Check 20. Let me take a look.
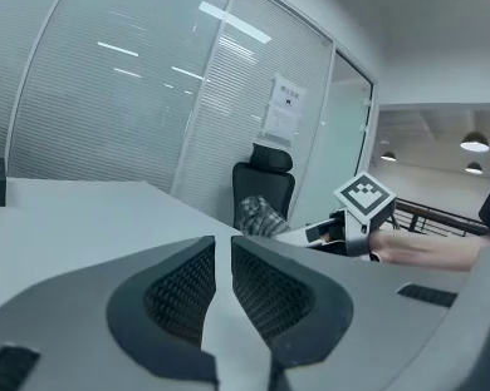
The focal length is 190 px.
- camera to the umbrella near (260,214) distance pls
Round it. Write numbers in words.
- thirty-three centimetres
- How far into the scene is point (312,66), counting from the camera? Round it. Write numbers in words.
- one hundred thirty-three centimetres
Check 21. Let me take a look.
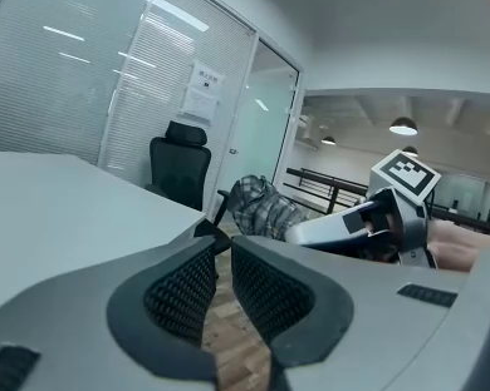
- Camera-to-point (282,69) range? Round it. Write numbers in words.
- one hundred ninety-four centimetres
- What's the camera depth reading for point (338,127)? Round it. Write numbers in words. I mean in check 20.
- one hundred seventy-four centimetres
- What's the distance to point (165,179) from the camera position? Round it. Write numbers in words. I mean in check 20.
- one hundred ten centimetres
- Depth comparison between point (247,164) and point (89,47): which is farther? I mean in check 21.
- point (247,164)
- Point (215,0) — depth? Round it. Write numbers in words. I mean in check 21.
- one hundred six centimetres
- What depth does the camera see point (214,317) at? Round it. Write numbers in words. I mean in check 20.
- thirty-five centimetres
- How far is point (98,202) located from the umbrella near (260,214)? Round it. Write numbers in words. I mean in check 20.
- fifty-eight centimetres
